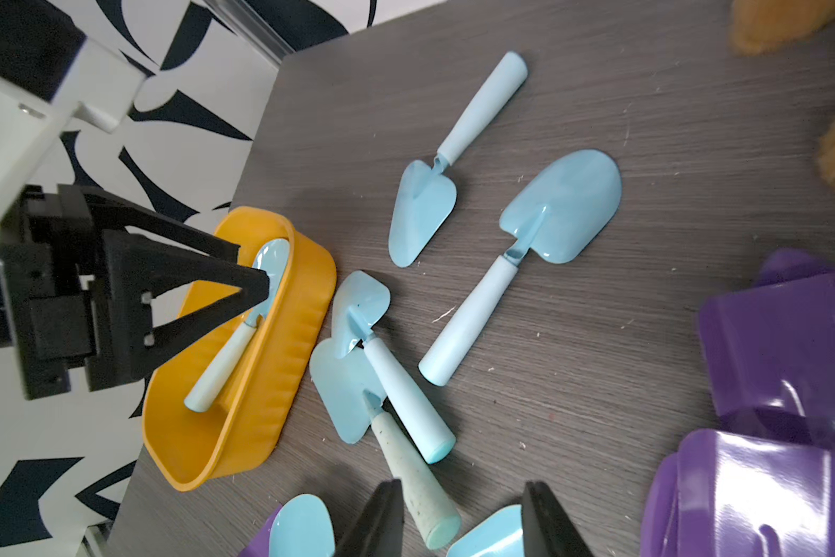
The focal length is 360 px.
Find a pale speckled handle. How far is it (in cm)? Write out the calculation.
Pixel: (418, 487)
Endpoints: (381, 410), (449, 544)
Span in the image = √((449 − 381)² + (544 − 410)²) = 150 px
True span ≈ 10.5 cm
Distance = focal length × true span ÷ span in the image = 360 × 10.5 ÷ 150 = 25.2 cm
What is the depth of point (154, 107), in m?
0.500
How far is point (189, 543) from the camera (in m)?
0.384
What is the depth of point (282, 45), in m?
0.589
